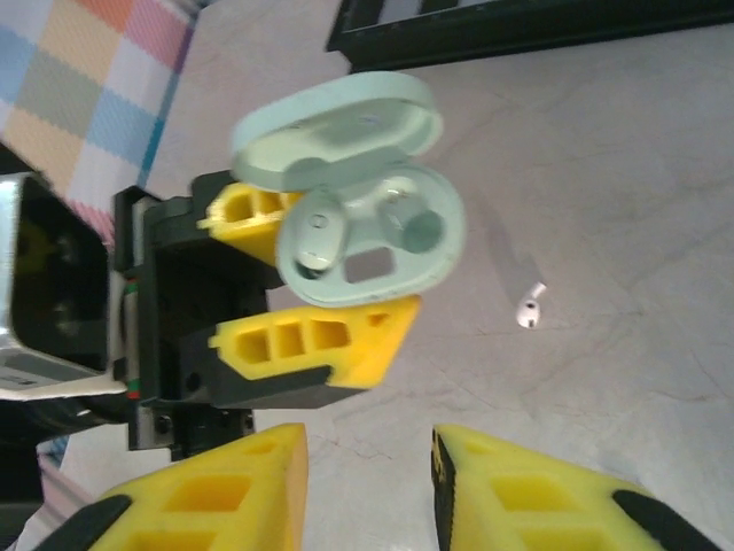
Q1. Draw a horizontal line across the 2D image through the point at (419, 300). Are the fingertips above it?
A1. No

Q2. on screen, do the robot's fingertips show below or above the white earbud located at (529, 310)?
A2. Below

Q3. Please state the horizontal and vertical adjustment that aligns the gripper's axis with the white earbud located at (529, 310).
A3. Right: 10.5 centimetres, down: 7.4 centimetres

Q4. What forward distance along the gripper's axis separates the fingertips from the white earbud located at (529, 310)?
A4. 18.2 centimetres

